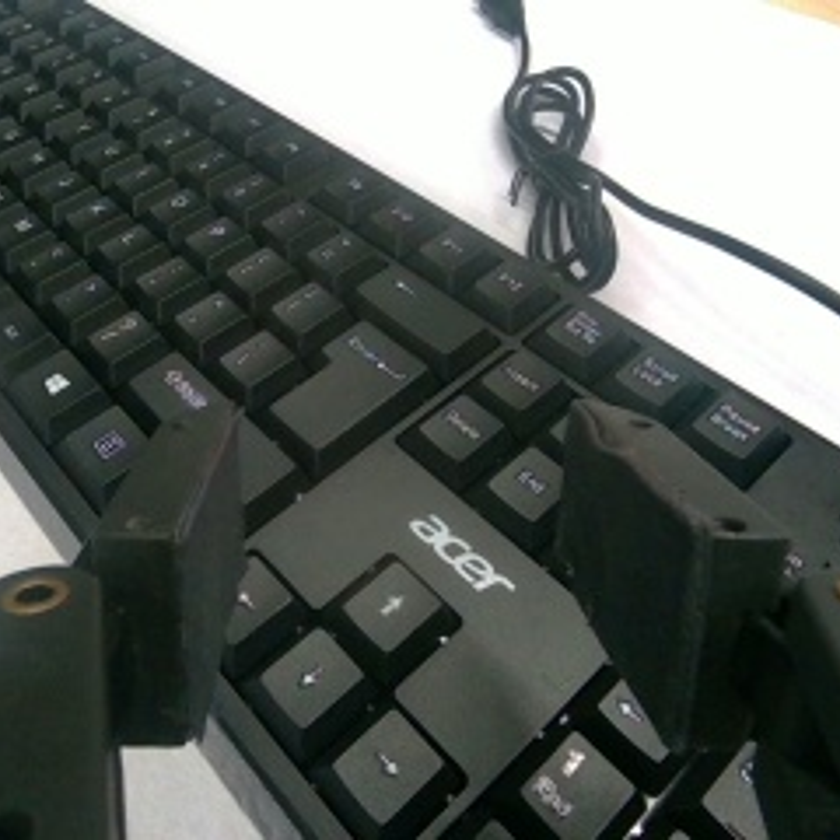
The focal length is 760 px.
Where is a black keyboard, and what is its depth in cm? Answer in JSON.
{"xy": [152, 260], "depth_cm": 20.1}
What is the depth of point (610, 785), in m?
0.12
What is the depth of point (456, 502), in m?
0.15
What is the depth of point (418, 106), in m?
0.29
